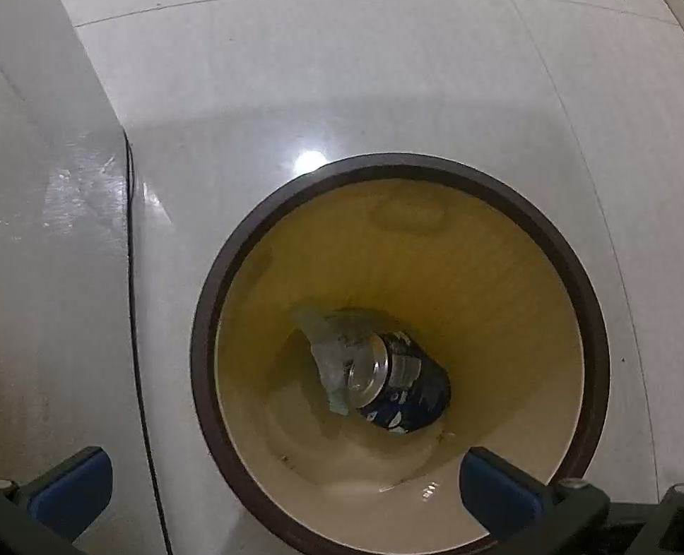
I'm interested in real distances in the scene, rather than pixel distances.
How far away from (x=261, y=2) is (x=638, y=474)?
2.643 ft

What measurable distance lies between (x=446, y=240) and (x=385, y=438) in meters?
0.234

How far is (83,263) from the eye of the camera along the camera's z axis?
0.381 m

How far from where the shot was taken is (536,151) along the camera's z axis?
2.147 feet

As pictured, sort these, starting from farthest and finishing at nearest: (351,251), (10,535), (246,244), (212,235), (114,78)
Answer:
1. (114,78)
2. (212,235)
3. (351,251)
4. (246,244)
5. (10,535)

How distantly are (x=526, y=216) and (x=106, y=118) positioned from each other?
0.418m

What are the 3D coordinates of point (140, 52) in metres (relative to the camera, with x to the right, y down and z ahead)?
(-0.268, -0.319, 0.647)

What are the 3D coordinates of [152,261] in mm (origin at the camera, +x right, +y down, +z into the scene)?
(-206, -20, 554)

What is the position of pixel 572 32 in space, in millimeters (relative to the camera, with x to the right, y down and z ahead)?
(386, -408, 746)

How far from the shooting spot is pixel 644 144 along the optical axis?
68.9cm

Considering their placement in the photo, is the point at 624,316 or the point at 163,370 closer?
the point at 163,370

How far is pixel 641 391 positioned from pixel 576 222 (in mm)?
226

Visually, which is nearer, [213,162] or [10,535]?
[10,535]

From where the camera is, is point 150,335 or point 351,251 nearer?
point 351,251

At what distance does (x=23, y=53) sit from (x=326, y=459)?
448mm

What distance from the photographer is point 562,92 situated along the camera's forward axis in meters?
0.697

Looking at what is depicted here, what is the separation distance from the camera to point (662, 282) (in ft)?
2.032

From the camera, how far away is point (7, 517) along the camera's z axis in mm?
71

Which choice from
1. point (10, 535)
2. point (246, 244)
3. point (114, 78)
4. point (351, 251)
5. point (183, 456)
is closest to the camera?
point (10, 535)

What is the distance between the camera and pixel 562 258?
316 millimetres

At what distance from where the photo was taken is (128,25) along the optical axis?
66.3 cm

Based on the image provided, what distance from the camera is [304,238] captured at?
35.5cm

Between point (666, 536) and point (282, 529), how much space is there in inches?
8.40
